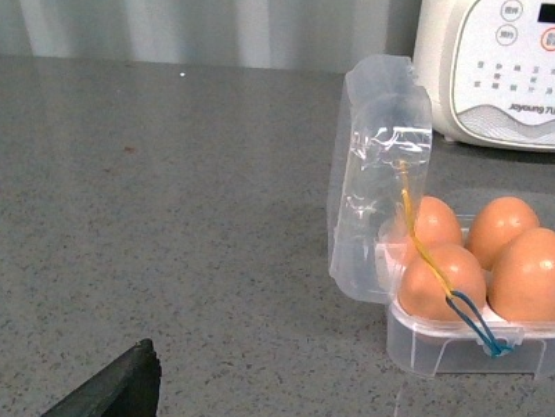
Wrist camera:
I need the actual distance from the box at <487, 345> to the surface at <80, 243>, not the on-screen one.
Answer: Best guess: 27.4 cm.
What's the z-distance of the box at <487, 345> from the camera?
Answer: It's roughly 24.8 cm from the lens.
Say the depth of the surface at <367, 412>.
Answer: Depth: 25.2 cm.
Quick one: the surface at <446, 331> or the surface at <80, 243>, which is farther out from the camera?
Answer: The surface at <80, 243> sits farther back.
